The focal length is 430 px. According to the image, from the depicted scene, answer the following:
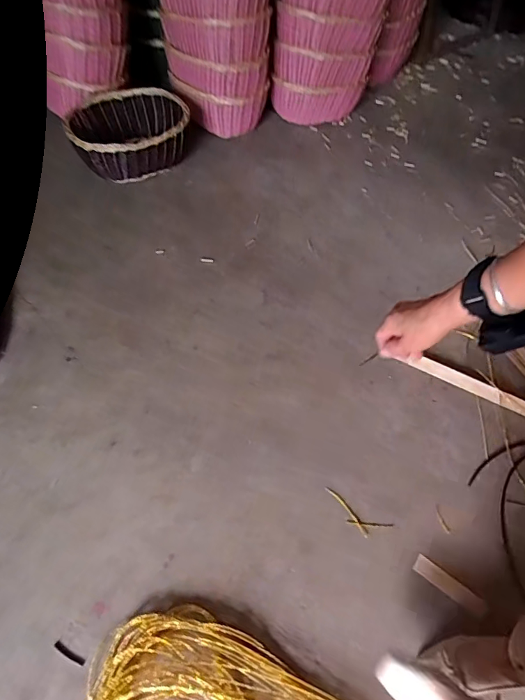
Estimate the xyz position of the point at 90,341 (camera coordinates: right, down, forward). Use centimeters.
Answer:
(-46.4, -2.2, 117.1)

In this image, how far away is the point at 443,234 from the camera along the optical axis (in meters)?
1.572

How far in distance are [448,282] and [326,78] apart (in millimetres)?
1043

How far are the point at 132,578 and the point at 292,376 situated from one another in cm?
60.4

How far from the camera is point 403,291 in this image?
1341mm

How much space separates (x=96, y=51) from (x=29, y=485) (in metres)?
1.420

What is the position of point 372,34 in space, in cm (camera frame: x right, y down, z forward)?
(46.5, -133.8, 183.4)

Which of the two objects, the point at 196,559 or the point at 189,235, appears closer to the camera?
the point at 196,559

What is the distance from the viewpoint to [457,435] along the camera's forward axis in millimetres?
1104

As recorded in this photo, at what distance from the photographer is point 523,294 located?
0.388 metres

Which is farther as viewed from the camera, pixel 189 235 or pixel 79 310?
pixel 189 235

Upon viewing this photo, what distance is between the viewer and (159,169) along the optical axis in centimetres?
161.8

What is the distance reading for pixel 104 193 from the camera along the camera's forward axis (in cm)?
148.1

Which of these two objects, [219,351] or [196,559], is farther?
[219,351]

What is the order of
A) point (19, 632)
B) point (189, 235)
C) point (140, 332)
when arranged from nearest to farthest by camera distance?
point (19, 632)
point (140, 332)
point (189, 235)

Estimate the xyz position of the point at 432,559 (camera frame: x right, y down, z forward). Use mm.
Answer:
(365, 449, 929)

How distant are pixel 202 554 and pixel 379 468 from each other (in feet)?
1.482

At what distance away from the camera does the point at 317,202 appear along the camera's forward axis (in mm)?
1587

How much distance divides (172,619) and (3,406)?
2.089 ft

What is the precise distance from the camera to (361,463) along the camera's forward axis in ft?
3.431

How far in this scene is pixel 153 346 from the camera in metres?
1.193

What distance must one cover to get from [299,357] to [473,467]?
516 millimetres

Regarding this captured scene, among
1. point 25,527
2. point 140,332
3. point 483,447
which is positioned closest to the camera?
point 25,527
